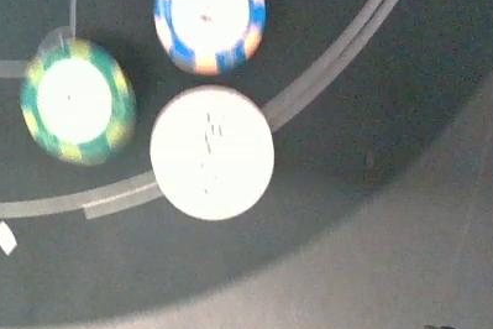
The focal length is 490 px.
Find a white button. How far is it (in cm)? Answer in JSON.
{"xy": [210, 152], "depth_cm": 18.5}
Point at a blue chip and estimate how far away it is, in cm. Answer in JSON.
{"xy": [209, 8], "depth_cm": 17.3}
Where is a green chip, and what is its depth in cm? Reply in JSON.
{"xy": [77, 99], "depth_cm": 17.4}
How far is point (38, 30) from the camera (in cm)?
19.2
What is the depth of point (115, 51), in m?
0.191
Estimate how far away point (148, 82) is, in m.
0.190
